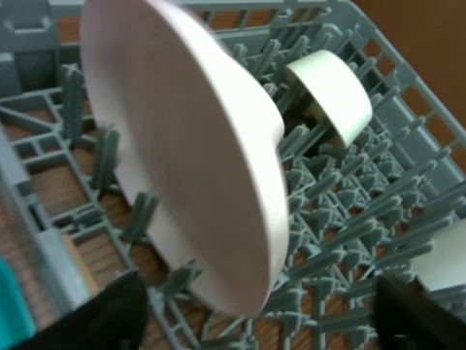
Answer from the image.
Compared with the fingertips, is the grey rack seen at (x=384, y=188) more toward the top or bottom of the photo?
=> top
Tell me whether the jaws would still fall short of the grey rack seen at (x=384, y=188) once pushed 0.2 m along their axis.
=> yes
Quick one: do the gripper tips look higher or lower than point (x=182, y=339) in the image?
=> higher
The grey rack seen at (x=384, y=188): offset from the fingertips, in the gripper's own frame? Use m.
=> 0.167 m to the right; 0.123 m down; 0.309 m forward
